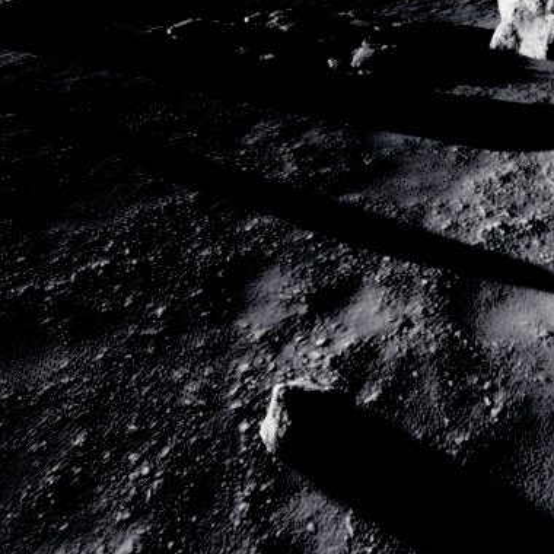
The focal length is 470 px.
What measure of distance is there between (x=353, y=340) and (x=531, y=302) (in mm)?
1586

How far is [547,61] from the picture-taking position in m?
9.20

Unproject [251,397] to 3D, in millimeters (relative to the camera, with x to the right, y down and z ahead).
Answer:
(-193, 899, 3630)

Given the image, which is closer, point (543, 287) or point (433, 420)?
point (433, 420)

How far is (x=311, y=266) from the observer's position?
4.82 metres

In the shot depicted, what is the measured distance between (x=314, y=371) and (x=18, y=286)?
10.2 ft

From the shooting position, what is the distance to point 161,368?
12.8ft

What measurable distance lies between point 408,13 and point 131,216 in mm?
12190

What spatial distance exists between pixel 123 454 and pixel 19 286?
2353mm

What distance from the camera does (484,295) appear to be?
165 inches

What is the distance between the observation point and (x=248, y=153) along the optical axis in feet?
23.0

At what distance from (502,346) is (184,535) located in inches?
104

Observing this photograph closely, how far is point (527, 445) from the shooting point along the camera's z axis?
307 centimetres

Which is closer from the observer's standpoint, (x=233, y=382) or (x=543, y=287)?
(x=233, y=382)

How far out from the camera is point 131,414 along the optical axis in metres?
3.57

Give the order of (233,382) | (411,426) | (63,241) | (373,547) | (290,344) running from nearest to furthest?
(373,547), (411,426), (233,382), (290,344), (63,241)

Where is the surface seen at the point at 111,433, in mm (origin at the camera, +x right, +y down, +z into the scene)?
(-1186, 1109, 3453)

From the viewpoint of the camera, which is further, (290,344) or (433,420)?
(290,344)

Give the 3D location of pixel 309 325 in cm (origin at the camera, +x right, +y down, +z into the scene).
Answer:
(29, 42, 416)

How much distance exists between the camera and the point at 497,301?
4105 millimetres

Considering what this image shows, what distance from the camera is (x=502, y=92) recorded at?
27.0ft

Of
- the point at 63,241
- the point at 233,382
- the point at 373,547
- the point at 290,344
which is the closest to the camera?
the point at 373,547

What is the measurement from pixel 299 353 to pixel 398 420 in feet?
3.14
